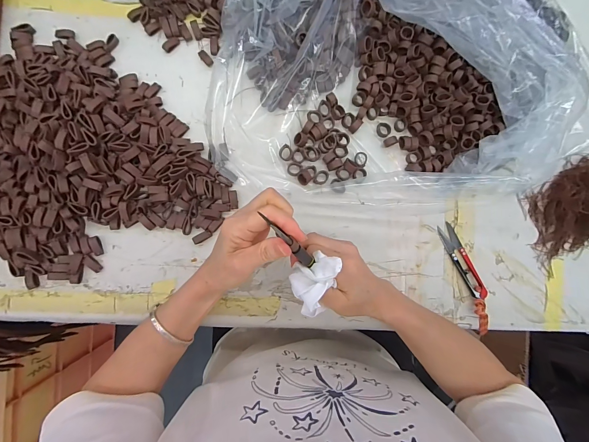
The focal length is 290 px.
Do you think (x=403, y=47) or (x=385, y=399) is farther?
(x=403, y=47)

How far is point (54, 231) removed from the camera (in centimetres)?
33.5

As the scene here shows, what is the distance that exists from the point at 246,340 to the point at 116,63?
1.408 feet

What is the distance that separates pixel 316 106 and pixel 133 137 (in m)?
0.23

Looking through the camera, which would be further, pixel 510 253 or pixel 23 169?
pixel 510 253

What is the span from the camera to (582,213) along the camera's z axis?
0.38 meters

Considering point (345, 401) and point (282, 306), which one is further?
point (282, 306)

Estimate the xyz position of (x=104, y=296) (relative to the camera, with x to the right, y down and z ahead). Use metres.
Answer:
(-0.228, 0.091, 0.349)

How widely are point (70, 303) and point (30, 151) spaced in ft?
0.59

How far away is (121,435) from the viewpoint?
0.24 metres

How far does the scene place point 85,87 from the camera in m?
0.35

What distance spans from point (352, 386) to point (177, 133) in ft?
1.18

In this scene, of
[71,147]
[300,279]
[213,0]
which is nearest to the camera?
[300,279]

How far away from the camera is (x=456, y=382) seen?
325 millimetres

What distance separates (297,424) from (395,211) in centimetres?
26.6

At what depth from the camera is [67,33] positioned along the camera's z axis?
372mm

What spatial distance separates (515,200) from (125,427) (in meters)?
0.52

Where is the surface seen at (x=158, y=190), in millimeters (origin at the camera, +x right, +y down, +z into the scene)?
(-165, -37, 352)

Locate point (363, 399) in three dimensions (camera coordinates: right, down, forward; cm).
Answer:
(6.7, 17.1, 27.9)

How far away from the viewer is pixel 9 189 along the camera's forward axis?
33.5cm

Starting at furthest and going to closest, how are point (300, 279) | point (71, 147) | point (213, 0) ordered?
point (213, 0) → point (71, 147) → point (300, 279)

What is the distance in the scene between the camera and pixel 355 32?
1.225 ft

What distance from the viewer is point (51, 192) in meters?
0.33
